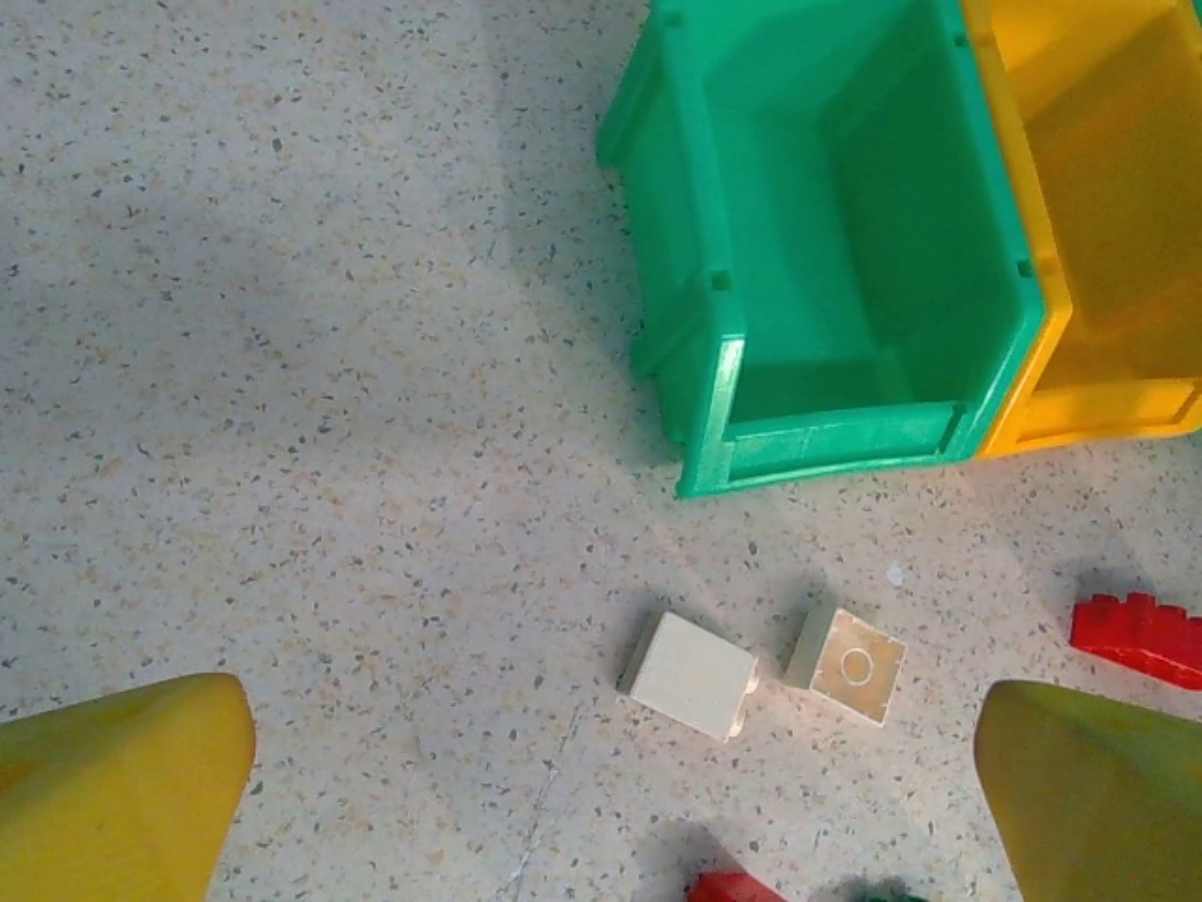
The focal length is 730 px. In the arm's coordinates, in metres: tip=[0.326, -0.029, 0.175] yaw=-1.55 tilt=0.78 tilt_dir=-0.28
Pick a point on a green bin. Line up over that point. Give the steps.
Green bin: pixel (846, 245)
Going straight down, the gripper lands at: (476, 674)
Offset right in the image ~ 0.151 m
Offset up in the image ~ 0.182 m
Image right, in the arm's axes = (cos(yaw), sin(yaw)) = (cos(-1.55), sin(-1.55)) = (0.021, -1.000)
Image up, in the arm's axes = (-sin(yaw), cos(yaw)) = (1.000, 0.021)
Move = offset right * image right + offset up * image up = 0.151 * (0.021, -1.000) + 0.182 * (1.000, 0.021) = (0.185, -0.147) m
Goal = tip + move = (0.326, -0.029) + (0.185, -0.147) = (0.511, -0.176) m
Length of the move = sqrt(0.185**2 + (-0.147)**2) = 0.236 m
Lined up to begin with (within 0.02 m)? 0.236 >= 0.02, so no
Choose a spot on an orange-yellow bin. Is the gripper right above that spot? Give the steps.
Orange-yellow bin: pixel (1109, 207)
Going straight down, the gripper lands at: (476, 674)
Offset right in the image ~ 0.271 m
Offset up in the image ~ 0.204 m
Image right, in the arm's axes = (cos(yaw), sin(yaw)) = (cos(-1.55), sin(-1.55)) = (0.021, -1.000)
Image up, in the arm's axes = (-sin(yaw), cos(yaw)) = (1.000, 0.021)
Move = offset right * image right + offset up * image up = 0.271 * (0.021, -1.000) + 0.204 * (1.000, 0.021) = (0.210, -0.267) m
Goal = tip + move = (0.326, -0.029) + (0.210, -0.267) = (0.536, -0.296) m
Length of the move = sqrt(0.210**2 + (-0.267)**2) = 0.340 m
Lined up (within 0.02 m)? 0.340 >= 0.02, so no
